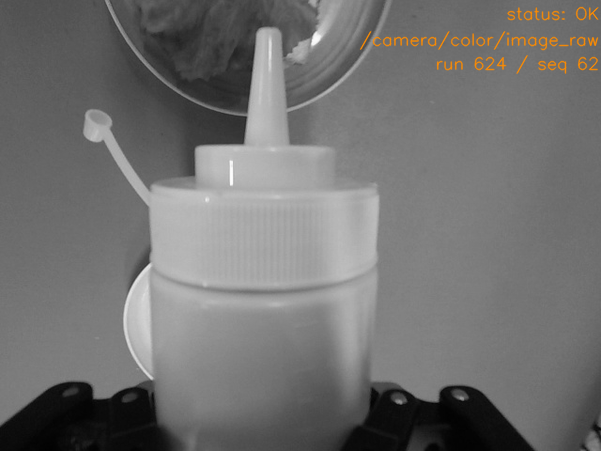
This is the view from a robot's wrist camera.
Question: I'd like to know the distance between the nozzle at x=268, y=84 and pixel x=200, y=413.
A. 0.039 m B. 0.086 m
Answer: B

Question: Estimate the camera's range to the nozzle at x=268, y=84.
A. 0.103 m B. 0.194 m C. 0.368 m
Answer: A

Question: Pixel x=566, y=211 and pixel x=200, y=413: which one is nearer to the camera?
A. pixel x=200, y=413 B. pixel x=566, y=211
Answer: A

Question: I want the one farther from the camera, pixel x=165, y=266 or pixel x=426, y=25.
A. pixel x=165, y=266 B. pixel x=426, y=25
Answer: B

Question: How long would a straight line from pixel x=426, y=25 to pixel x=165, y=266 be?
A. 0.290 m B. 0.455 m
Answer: A

